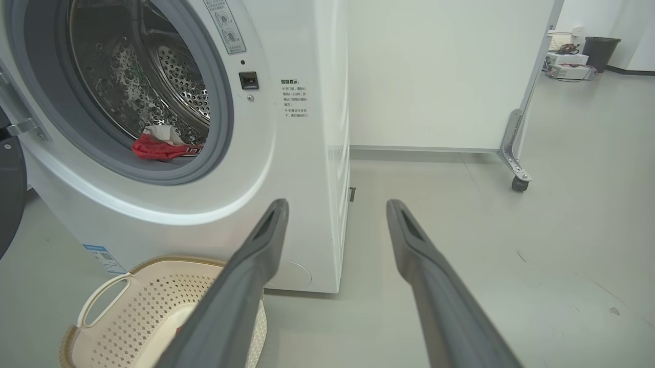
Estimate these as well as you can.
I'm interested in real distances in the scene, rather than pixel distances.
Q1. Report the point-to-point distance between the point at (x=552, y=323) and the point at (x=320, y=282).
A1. ~0.472 m.

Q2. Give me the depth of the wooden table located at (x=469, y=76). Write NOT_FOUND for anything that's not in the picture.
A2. NOT_FOUND

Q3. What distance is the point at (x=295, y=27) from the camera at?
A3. ~0.257 m.

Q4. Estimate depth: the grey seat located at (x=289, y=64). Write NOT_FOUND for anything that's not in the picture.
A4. NOT_FOUND

